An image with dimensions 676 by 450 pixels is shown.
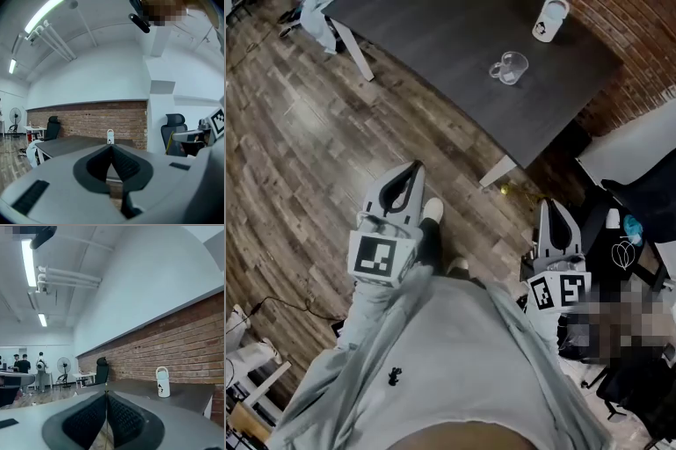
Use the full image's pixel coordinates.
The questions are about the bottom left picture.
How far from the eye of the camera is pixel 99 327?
214.9cm

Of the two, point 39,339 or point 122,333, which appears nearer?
point 122,333

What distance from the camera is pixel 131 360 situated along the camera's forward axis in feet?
4.715

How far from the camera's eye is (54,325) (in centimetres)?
478.7

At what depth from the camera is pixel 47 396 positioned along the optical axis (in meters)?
2.736

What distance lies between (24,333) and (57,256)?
4386 mm

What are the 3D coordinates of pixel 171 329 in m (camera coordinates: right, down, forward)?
(0.592, -0.085, 0.920)

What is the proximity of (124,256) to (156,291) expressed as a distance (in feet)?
3.129

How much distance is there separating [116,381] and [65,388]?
11.394ft

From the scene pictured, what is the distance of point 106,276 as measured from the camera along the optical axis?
1.891 m

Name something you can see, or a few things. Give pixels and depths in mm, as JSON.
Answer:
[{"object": "bottle", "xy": [163, 382], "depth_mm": 630}]

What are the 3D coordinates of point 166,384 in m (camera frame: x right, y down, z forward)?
(0.388, 0.323, 0.621)

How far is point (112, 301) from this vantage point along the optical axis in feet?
5.405

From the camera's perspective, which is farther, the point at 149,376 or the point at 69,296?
the point at 69,296

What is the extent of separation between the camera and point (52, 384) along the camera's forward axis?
4.095 m

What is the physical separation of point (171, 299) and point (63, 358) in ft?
15.737

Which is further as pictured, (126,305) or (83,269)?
(83,269)

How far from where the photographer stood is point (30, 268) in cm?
139.2
